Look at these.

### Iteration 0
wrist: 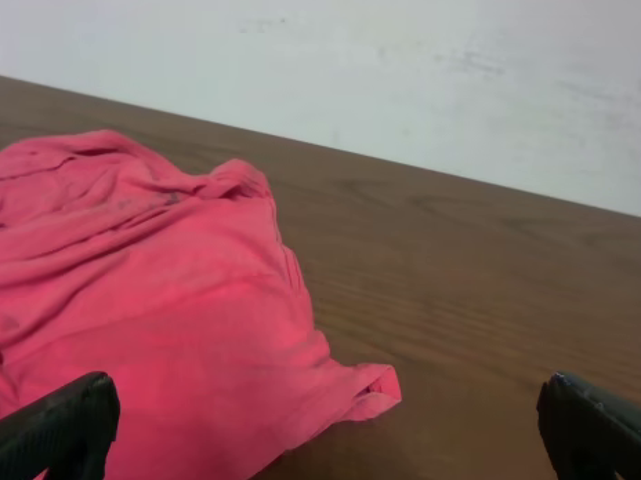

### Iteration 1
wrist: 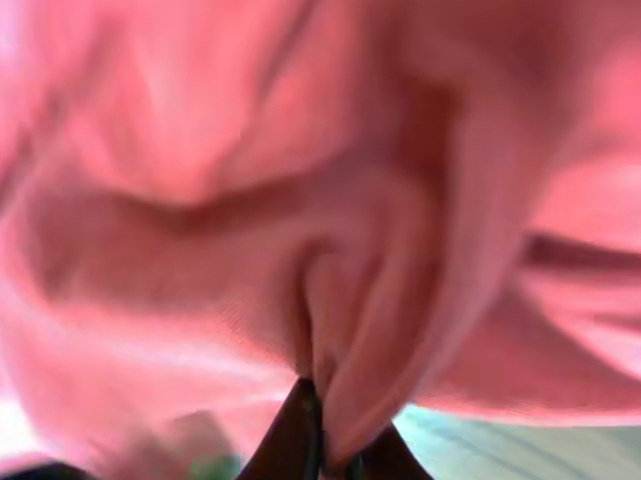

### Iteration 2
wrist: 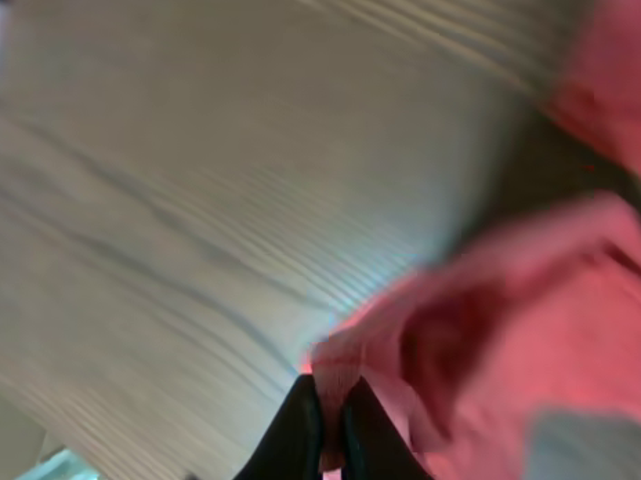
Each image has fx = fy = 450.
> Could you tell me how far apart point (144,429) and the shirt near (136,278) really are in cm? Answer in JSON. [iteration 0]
{"estimate_cm": 13.0}
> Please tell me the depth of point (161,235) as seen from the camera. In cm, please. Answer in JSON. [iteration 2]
{"estimate_cm": 37.2}
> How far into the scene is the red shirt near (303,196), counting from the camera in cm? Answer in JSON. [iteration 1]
{"estimate_cm": 14.2}
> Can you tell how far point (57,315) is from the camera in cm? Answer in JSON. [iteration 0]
{"estimate_cm": 30.2}
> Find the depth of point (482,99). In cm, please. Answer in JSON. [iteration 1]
{"estimate_cm": 12.2}
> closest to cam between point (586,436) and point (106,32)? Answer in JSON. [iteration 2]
{"estimate": "point (586,436)"}
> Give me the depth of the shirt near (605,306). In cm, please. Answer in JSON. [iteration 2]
{"estimate_cm": 25.2}
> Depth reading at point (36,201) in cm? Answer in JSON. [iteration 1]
{"estimate_cm": 16.3}
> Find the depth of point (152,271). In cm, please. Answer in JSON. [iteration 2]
{"estimate_cm": 37.8}
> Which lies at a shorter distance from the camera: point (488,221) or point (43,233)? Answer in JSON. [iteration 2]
{"estimate": "point (488,221)"}
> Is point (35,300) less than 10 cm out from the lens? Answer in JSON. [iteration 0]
{"estimate": false}
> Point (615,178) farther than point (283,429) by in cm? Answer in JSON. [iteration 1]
{"estimate_cm": 5.8}
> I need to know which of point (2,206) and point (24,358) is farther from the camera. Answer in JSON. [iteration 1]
{"estimate": "point (24,358)"}
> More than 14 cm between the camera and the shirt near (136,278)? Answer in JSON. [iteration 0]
{"estimate": true}
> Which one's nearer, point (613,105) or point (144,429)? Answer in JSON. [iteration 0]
{"estimate": "point (144,429)"}
